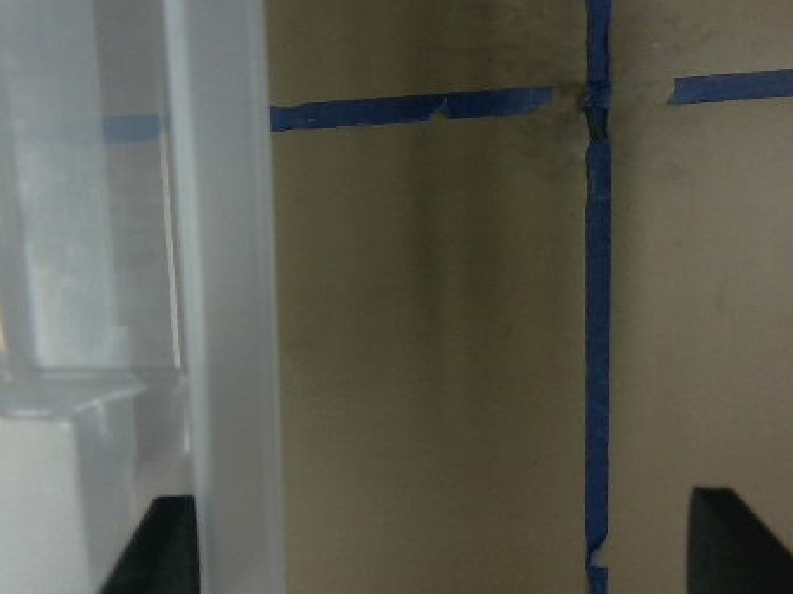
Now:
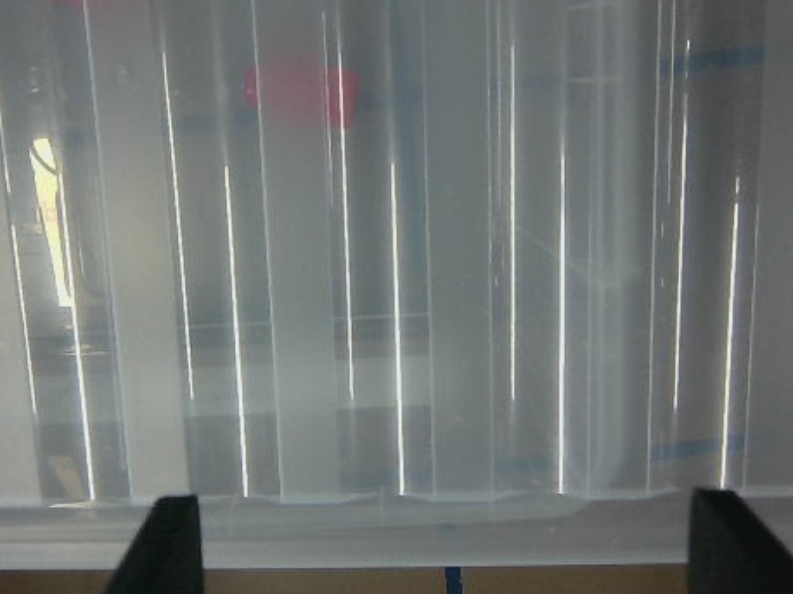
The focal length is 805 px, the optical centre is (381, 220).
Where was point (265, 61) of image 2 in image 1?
out of view
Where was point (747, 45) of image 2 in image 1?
[486, 91]
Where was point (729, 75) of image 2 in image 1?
[460, 134]
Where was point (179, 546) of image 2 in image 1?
on the gripper
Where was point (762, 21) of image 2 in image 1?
[510, 56]
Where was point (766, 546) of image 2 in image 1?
on the gripper
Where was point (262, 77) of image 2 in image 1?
out of view
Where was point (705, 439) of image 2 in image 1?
out of view
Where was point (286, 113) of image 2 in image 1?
out of view
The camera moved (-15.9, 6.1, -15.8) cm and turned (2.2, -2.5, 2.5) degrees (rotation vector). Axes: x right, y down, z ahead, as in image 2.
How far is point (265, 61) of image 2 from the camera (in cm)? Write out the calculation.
In image 1: out of view, so can't triangulate
Depth ≈ 46.4 cm
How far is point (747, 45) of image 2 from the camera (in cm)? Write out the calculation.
In image 1: (486, 91)
Lens distortion: small
With the camera's turn undone = (486, 91) rotated by (-2.2, 2.5, -2.5) degrees = (516, 117)
Shift in x = 516 − 747 = -231 px
Pixels from centre = 516 − 381 = 135 px
Depth = (focal length × move right − pixels from centre × move ahead) ÷ shift = (805 × (-15.9) − 135 × (-15.8)) ÷ (-231) = (-12799.5 − (-2133)) ÷ (-231) = -10666.5 ÷ (-231) = 46.2 cm
